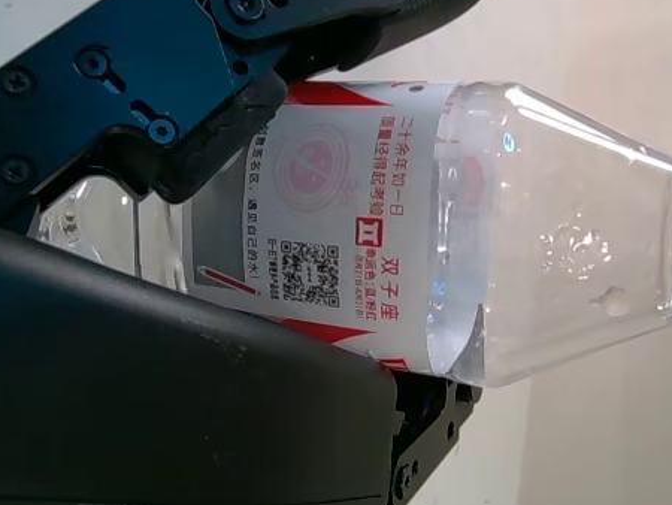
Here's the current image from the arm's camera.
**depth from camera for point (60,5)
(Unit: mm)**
It's roughly 165 millimetres from the lens.

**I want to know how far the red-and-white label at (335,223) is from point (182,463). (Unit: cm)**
I'd say 4.0 centimetres.

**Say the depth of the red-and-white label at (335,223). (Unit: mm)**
The depth is 88 millimetres.

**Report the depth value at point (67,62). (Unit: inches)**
Depth: 2.8 inches.

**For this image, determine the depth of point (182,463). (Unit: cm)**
Somewhere near 6.4 centimetres.

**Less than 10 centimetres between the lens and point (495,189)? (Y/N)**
Y

